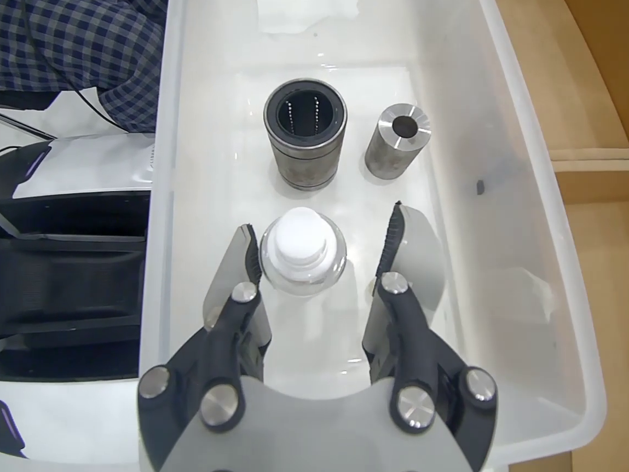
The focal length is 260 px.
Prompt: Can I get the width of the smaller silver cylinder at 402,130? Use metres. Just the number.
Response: 0.035

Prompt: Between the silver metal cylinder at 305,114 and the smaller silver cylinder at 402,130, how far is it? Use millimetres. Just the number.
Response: 70

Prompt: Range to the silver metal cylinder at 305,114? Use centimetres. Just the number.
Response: 18.4

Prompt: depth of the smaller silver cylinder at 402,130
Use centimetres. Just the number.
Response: 18.6

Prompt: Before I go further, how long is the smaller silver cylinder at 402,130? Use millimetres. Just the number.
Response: 60

